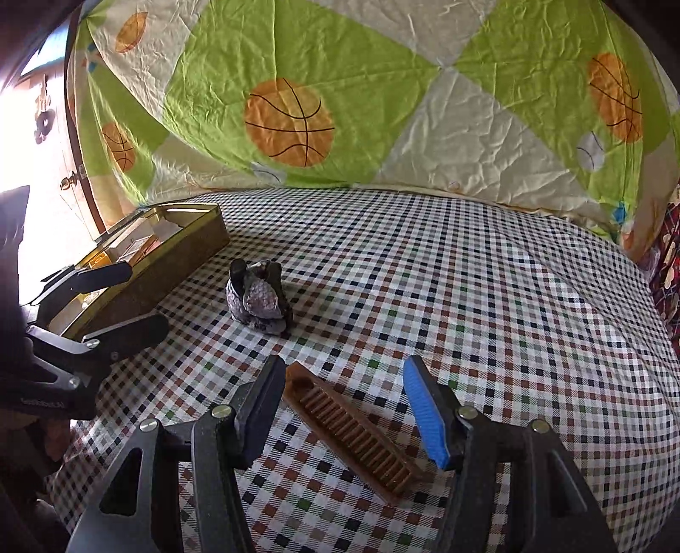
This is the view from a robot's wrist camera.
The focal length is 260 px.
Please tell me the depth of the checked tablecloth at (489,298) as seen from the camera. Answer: ~0.204 meters
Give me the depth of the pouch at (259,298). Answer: ~0.180 meters
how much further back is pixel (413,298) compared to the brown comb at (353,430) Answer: ~0.092 meters
